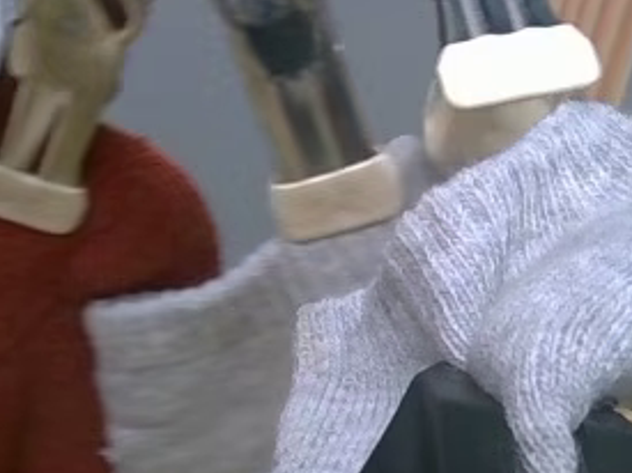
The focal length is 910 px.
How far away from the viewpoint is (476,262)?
0.333 ft

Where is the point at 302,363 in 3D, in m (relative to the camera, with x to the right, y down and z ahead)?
(-0.002, 0.018, 0.125)

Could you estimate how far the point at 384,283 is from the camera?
0.383ft

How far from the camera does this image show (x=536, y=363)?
0.246ft

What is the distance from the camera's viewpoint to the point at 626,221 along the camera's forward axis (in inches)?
3.61

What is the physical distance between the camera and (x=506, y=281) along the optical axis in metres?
0.095

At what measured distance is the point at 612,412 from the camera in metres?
0.079

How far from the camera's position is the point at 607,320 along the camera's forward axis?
0.077m

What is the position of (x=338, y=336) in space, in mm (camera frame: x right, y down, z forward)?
(3, 14, 122)

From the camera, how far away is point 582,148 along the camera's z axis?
10.7 centimetres
